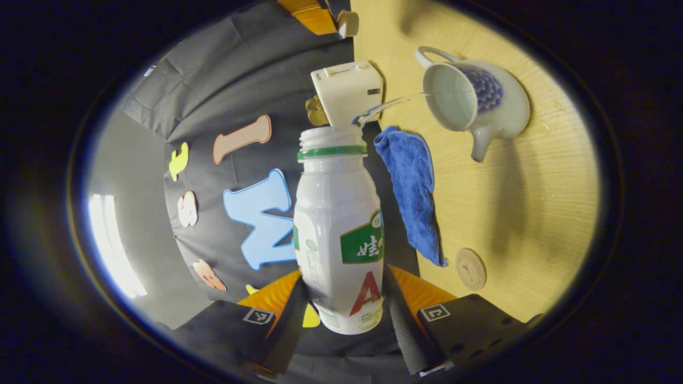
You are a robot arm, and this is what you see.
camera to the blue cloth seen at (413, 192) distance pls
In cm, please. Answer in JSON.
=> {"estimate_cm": 38.6}
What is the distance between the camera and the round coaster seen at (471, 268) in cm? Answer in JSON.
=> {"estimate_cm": 22.3}
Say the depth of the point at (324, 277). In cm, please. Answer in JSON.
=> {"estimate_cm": 9.4}
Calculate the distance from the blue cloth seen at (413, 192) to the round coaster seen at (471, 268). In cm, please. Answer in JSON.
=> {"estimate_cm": 24.1}
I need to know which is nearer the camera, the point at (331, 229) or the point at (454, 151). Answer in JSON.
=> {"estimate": "point at (331, 229)"}
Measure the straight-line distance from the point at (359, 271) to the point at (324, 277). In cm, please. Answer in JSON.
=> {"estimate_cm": 2.2}
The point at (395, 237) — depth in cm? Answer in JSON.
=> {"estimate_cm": 54.4}
